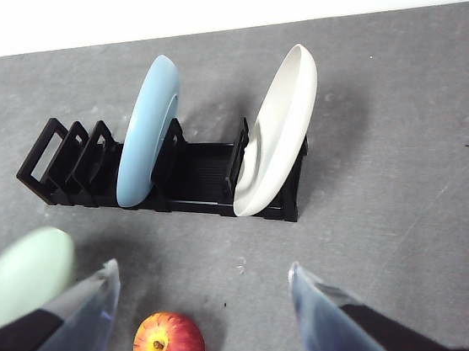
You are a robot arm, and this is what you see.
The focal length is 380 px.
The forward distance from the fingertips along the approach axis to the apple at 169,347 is 7.0 inches.
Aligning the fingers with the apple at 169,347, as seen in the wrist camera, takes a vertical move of 7.7 inches down.
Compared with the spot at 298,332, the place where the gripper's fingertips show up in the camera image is higher.
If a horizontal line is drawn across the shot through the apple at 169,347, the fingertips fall above it.
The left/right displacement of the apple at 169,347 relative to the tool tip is 1.3 inches left.
